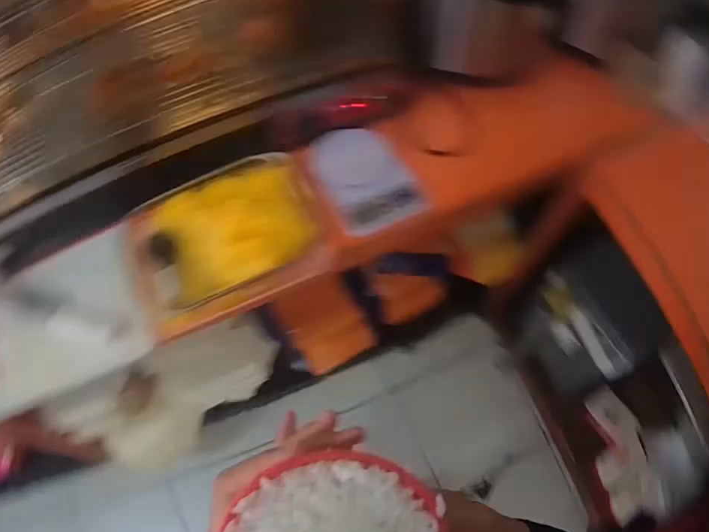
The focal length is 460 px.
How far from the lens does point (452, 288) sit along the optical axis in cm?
131.3

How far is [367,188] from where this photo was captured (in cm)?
75.1

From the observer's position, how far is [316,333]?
3.700 ft

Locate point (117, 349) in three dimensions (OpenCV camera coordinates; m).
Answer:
(-0.352, 0.126, 0.617)

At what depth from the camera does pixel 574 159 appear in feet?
2.694

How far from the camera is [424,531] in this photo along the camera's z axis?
158 millimetres

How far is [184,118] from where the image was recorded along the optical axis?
69.3cm

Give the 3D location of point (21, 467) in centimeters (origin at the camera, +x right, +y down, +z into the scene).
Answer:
(-104.6, 65.1, 108.1)

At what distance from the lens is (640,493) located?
1.126 metres

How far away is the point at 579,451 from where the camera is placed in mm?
1252

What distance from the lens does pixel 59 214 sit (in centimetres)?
68.7

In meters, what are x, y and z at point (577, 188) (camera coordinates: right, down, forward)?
(0.447, -0.153, 0.832)
